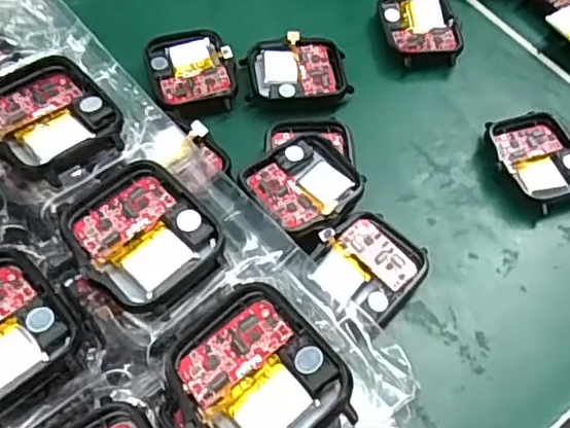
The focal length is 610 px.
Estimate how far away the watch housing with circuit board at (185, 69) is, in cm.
27.8
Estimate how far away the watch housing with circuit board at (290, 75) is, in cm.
28.1
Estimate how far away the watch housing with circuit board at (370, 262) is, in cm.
23.3
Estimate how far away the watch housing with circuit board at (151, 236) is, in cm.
18.2
